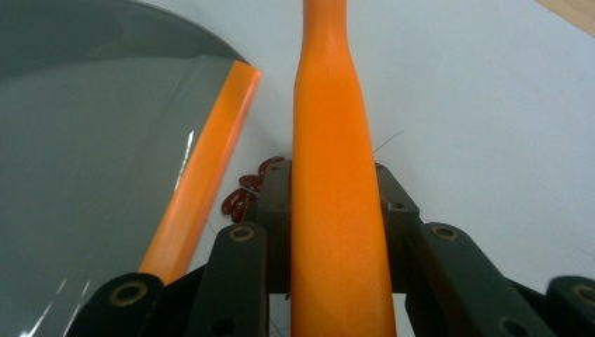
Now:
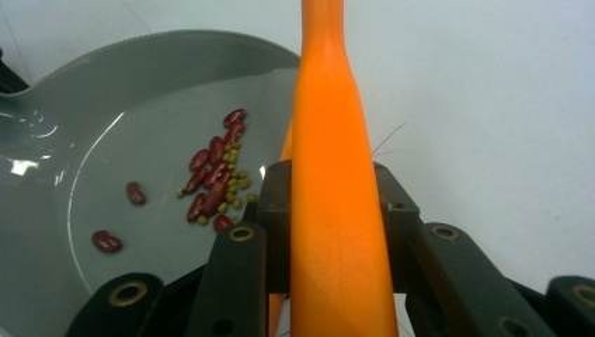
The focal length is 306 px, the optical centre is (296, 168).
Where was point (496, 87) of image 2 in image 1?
[425, 105]
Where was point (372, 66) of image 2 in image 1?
hidden
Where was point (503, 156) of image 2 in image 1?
[419, 178]
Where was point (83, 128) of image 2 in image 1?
out of view
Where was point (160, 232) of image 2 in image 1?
[36, 234]
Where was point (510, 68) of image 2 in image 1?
[442, 86]
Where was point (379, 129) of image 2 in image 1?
hidden
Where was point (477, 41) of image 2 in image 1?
[417, 53]
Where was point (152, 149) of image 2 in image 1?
[41, 132]
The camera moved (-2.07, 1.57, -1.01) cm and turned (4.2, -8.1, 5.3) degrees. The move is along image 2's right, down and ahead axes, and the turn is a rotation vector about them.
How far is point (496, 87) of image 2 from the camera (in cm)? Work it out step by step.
Same point in image 1: (425, 105)
Lens distortion: small
Corrected for the turn = (425, 105) rotated by (-4.2, 8.1, -5.3) degrees = (471, 110)
Parallax in x = 471 - 496 = -25 px
Pixels from centre = 471 - 296 = 175 px
Depth = (focal length * move right - pixels from centre * move ahead) / parallax = (306 * (-2.07) - 175 * (-1.01)) / (-25) = (-633.42 - (-176.75)) / (-25) = -456.67 / (-25) = 18.3 cm
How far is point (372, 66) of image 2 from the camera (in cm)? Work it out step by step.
Same point in image 1: hidden, so can't triangulate
Depth ≈ 19.9 cm
